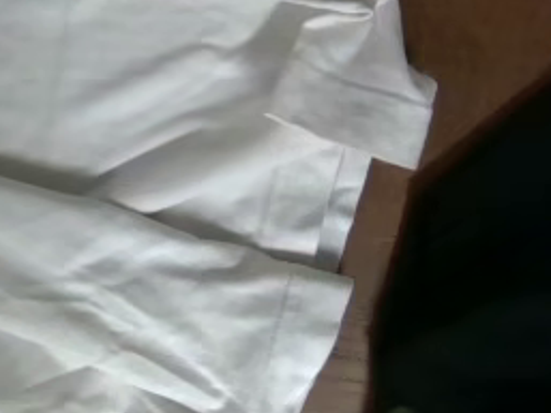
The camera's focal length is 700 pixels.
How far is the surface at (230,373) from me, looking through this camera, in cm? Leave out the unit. 29.8
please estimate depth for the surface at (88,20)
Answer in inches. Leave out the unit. 11.4
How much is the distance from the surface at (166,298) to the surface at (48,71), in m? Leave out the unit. 0.112
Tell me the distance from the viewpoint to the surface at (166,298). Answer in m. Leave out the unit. 0.293
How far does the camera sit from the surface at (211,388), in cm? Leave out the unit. 29.9
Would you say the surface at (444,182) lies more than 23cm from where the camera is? yes
